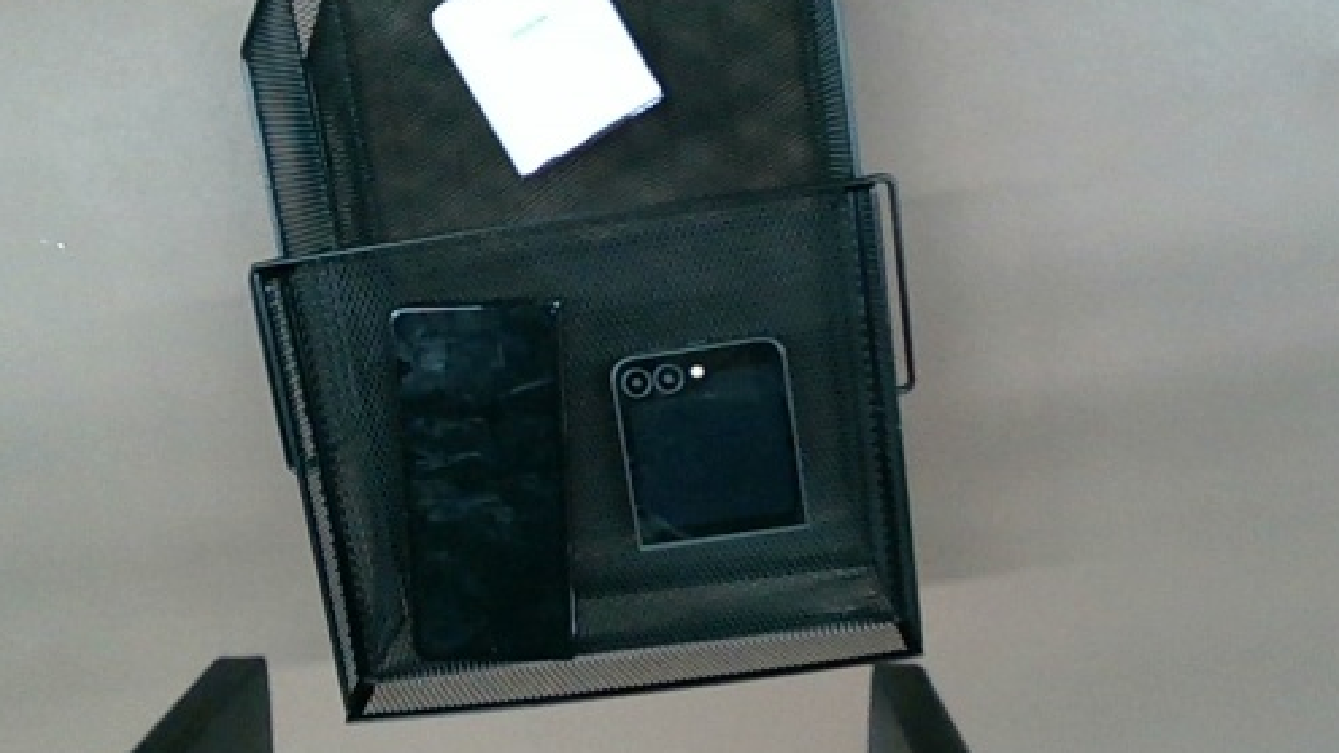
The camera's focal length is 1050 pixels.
Let's figure out how wide the phone at [476, 363] is.
around 2.6in
what is distance of the phone at [476, 363] to the camera
around 17.0in
What is the length of the phone at [476, 363] at its widest or tallest, whichever is longer?
around 6.1in
